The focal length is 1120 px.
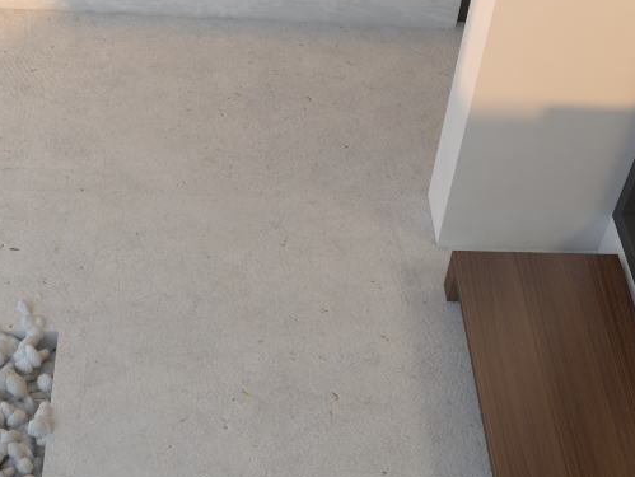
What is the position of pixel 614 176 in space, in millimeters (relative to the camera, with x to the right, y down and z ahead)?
(609, -126, 2339)

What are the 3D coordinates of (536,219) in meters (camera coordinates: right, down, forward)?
(0.47, -0.04, 2.41)

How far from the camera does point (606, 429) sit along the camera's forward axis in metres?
2.00

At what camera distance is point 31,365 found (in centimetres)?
211

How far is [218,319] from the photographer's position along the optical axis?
7.34 ft

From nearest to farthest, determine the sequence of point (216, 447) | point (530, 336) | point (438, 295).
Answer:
point (216, 447)
point (530, 336)
point (438, 295)

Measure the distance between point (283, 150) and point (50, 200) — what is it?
1.78 ft

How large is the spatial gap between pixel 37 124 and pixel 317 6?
81 cm

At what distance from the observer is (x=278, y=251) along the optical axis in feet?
7.85

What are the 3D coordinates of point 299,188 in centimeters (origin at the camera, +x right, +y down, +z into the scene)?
(-4, -11, 254)

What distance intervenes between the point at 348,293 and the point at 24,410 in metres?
0.69

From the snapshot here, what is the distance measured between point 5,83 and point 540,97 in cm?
128

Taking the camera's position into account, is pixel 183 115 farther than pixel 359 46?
No

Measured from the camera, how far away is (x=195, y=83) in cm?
278

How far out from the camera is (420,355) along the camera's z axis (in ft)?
7.27

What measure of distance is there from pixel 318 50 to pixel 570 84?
0.91m

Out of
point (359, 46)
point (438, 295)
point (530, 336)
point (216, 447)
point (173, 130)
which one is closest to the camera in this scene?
point (216, 447)

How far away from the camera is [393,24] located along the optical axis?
9.95 feet

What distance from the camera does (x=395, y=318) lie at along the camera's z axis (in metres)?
2.28

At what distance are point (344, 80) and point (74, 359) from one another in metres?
1.08

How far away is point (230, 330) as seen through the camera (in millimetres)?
2220

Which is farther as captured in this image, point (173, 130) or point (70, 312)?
point (173, 130)
